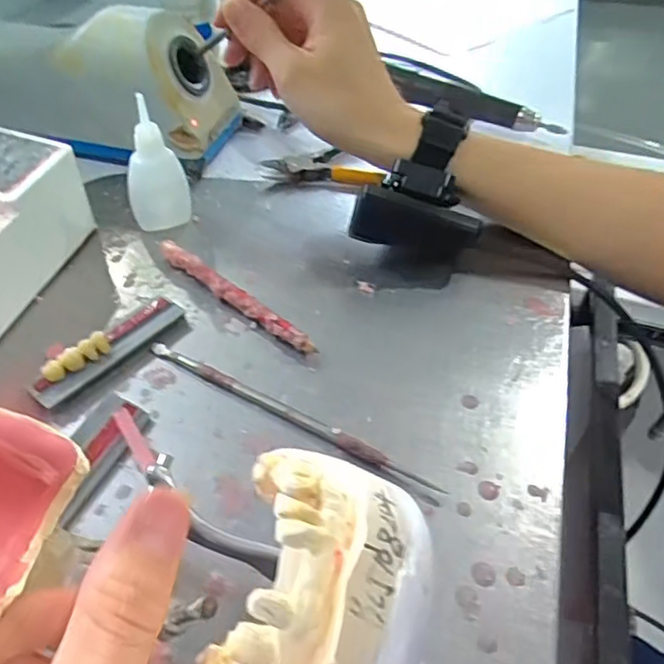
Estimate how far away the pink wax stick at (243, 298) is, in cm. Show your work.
Edges: (160, 243), (314, 352)
Real span across the line of sight ≈ 10.3 cm
Span in the image = √((314 - 160)² + (352 - 243)²) = 189 px
Focal length ≈ 610 px
Depth = focal length × real span / span in the image = 610 × 10.3 / 189 = 33.2 cm
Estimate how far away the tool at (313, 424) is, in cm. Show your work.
Edges: (155, 345), (445, 494)
Real span across the line of sight ≈ 14.9 cm
Span in the image = √((445 - 155)² + (494 - 345)²) = 326 px
Depth = focal length × real span / span in the image = 610 × 14.9 / 326 = 27.9 cm
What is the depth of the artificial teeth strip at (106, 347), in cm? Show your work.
Edges: (33, 399), (172, 301)
Real span across the line of sight ≈ 8.4 cm
Span in the image = √((172 - 33)² + (399 - 301)²) = 170 px
Depth = focal length × real span / span in the image = 610 × 8.4 / 170 = 30.1 cm
